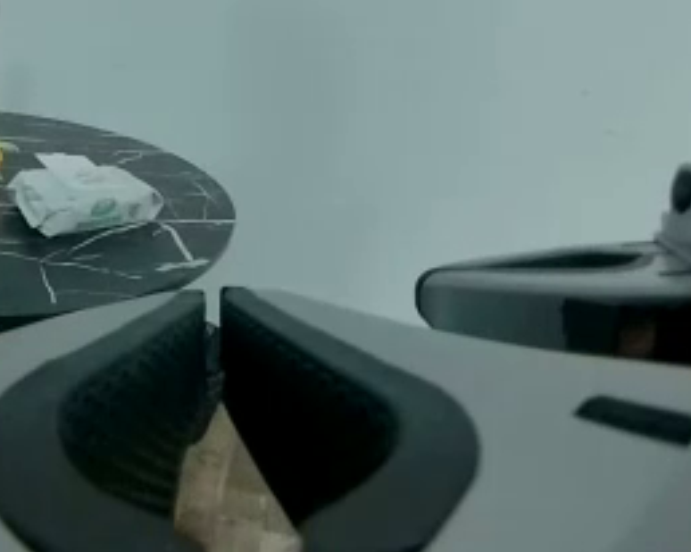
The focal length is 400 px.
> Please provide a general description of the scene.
The view looks past a pair of dark-padded gripper jaws towards a plain, pale wall. On the left, a marble-patterned table holds a white pack with green markings. On the right, part of another smooth grey device with dark sections is visible.
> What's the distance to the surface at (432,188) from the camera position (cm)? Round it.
99
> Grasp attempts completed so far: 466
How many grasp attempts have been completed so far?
466 grasp attempts
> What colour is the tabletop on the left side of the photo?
The tabletop is black with white veins.
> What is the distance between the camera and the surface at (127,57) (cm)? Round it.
77
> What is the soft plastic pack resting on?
The soft plastic pack is resting on a round table.
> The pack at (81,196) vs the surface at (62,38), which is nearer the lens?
pack at (81,196)
